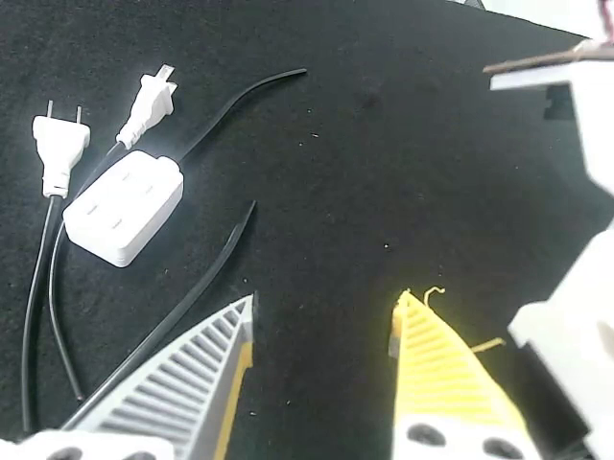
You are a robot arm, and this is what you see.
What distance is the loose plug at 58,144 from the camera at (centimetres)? 20.3 cm from the camera.
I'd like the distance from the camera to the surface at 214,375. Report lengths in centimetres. I'd say 9.3 cm.
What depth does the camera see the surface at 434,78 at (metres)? Around 0.327 m.
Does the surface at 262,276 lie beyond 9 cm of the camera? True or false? true
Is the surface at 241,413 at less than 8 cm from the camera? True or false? false
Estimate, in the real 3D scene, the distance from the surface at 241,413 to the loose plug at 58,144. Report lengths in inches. Looks like 5.7 in.
